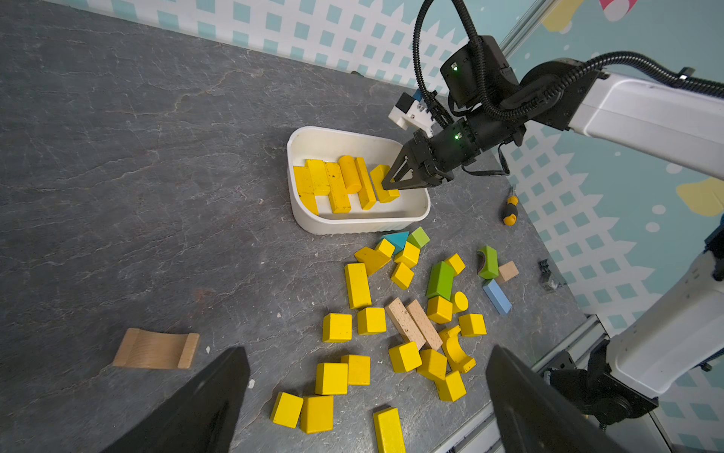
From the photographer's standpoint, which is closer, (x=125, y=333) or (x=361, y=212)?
(x=125, y=333)

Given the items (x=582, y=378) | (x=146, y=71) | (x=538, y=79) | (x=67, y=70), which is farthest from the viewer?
(x=582, y=378)

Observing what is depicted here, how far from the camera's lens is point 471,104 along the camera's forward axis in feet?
1.106

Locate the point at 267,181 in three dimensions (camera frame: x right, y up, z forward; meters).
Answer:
(-0.155, 0.058, 0.400)

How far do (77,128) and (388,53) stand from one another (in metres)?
0.638

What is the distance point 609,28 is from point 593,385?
0.724 meters

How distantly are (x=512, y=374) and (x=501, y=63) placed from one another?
0.338 m

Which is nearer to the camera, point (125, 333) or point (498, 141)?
point (125, 333)

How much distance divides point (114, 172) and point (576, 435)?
0.449 m

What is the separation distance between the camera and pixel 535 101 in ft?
0.932

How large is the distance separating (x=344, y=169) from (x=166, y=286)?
0.297 metres

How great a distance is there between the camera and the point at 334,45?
60.8 centimetres

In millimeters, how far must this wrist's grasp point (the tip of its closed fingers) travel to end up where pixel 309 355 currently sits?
258

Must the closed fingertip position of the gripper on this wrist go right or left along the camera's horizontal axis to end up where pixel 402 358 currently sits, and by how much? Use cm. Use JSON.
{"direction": "right", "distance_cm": 5.2}

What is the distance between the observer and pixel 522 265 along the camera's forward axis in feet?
1.994

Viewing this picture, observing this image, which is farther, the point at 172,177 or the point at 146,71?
the point at 146,71

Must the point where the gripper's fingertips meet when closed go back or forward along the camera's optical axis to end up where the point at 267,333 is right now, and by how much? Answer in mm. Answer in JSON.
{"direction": "forward", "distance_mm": 213}

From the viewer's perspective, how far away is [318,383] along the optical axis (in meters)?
0.296

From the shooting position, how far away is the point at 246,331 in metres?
0.299

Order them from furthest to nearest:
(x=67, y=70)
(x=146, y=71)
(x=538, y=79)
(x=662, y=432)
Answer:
(x=662, y=432) > (x=146, y=71) > (x=67, y=70) > (x=538, y=79)

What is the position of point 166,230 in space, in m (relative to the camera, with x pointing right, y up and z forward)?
(-0.243, -0.011, 0.308)

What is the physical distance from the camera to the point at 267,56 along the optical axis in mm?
528

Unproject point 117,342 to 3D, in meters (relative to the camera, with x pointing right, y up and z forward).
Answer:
(-0.243, -0.113, 0.248)

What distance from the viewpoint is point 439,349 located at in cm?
40.0

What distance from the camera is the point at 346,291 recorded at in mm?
379

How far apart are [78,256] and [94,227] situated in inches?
1.26

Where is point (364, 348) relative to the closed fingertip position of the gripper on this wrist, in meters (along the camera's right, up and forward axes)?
(-0.001, -0.117, 0.258)
